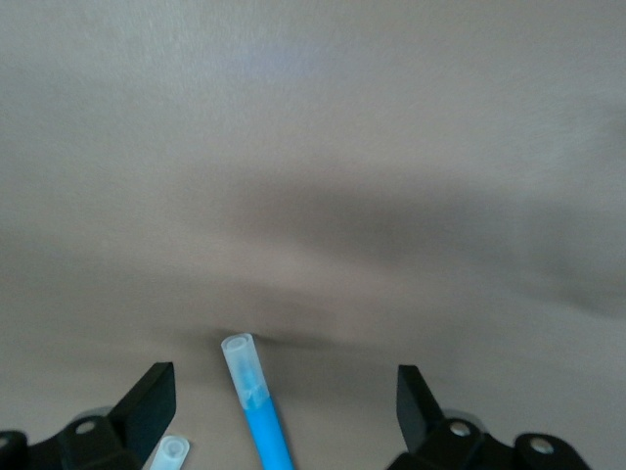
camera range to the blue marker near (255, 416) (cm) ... 18.7
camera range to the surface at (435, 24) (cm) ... 15.3
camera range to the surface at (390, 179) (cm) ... 16.8
